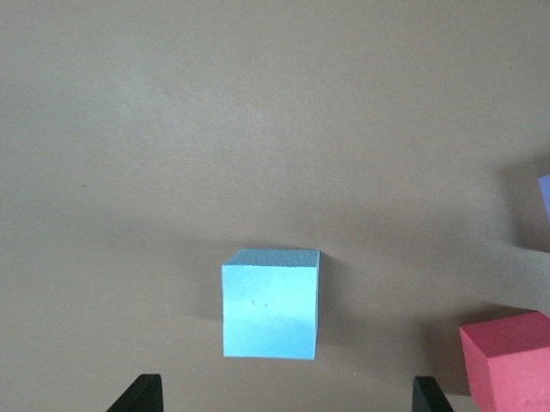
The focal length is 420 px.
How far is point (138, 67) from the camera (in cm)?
30.4
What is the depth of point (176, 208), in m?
0.318
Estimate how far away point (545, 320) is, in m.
0.299
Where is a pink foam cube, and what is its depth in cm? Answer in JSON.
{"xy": [529, 372], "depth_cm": 26.4}
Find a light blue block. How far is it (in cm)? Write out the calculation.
Location: (270, 285)
Endpoints: (224, 302), (317, 304)
Apparent size = √((317 - 224)² + (304 - 302)²) = 93 px
Real size ≈ 5.9 cm
Depth = focal length · real size / apparent size = 420 · 5.9 / 93 = 26.6 cm
